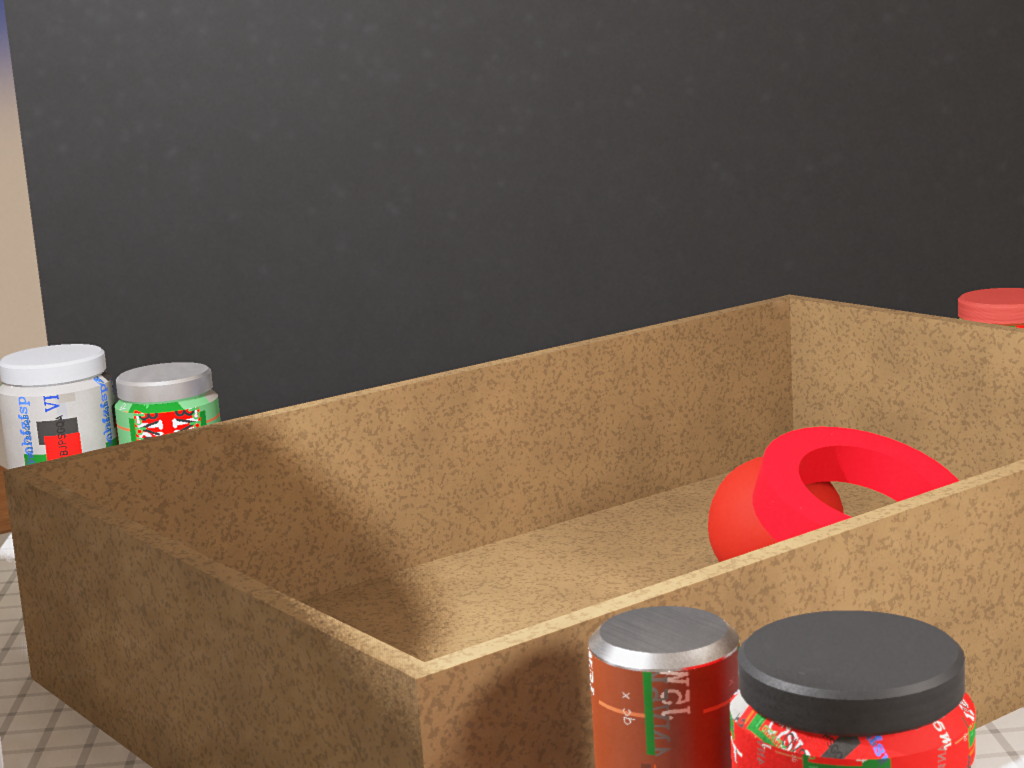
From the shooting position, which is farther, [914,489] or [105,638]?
[914,489]

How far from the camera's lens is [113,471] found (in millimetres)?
955

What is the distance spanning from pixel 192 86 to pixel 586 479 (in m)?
0.497

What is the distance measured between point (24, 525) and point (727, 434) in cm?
52.6

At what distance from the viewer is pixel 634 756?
593mm

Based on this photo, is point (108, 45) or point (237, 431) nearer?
point (237, 431)

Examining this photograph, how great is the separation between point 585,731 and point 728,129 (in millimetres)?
861

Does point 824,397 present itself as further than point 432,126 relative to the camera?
No

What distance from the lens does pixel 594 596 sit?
3.330 ft

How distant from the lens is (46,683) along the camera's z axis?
3.070 feet

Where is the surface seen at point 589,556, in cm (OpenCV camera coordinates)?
(4.9, 10.9, 108.5)

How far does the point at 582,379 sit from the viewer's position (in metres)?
1.149

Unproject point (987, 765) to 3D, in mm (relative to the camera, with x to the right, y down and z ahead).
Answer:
(215, 173, 780)

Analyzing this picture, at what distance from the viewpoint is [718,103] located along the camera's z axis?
143.4 cm

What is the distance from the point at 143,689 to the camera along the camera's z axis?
0.824 m

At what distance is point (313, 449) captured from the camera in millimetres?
1031

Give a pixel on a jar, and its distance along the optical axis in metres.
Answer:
(851,695), 0.522 metres

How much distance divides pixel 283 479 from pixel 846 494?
1.298ft
